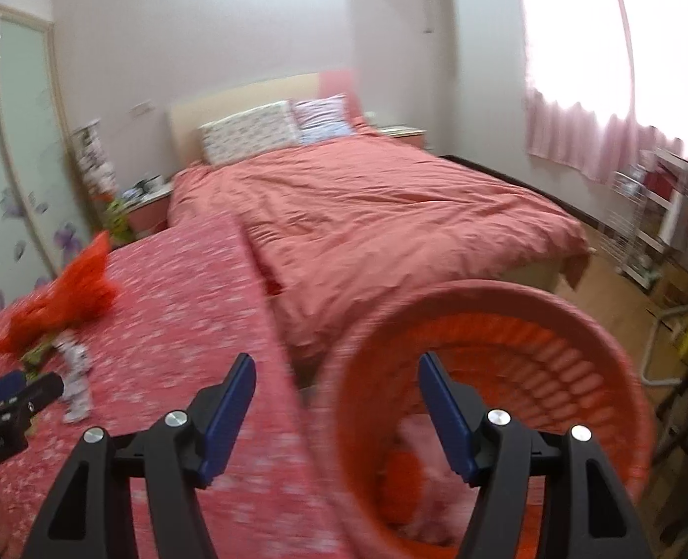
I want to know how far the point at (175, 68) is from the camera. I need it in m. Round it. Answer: ~1.6 m.
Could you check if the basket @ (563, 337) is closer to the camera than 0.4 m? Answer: Yes.
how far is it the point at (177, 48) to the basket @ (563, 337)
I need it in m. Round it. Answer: ~2.7 m.
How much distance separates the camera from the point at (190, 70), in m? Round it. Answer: ~1.7 m.
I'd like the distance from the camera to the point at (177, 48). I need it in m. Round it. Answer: ~1.6 m.
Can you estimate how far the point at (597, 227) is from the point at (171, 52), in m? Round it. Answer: ~3.5 m.
